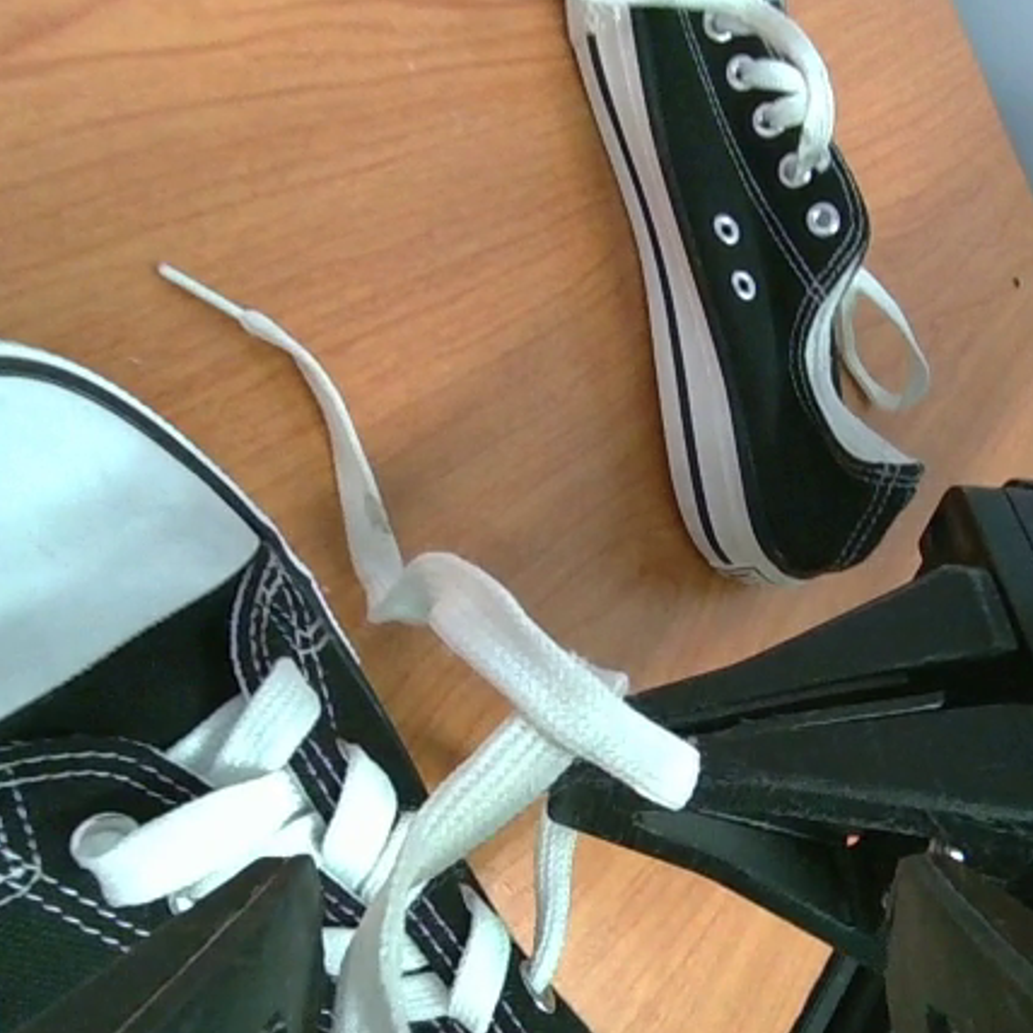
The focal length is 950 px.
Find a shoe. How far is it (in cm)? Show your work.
Pixel: (710, 88)
Endpoints: (647, 294), (868, 243)
Size in pixels = sqrt((868 - 647)^2 + (294 - 243)^2) = 227 px
Physical size: about 6.9 cm
Depth = focal length * physical size / size in pixels = 950 * 6.9 / 227 = 28.9 cm
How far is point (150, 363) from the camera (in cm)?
19.4
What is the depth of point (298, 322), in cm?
21.8
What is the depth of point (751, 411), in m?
0.275
